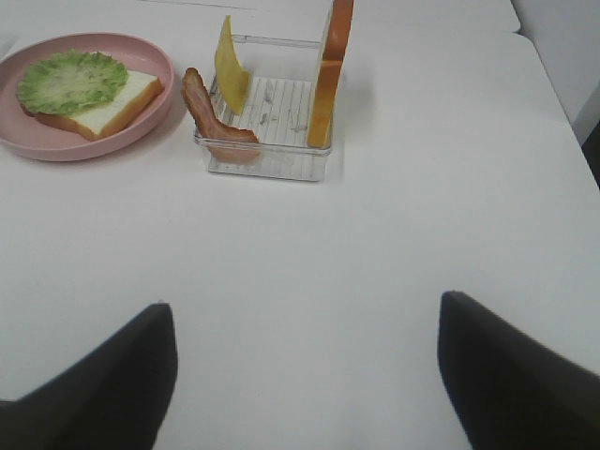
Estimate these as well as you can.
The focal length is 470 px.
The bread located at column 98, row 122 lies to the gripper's left.
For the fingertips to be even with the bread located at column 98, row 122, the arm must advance 15.0 inches.
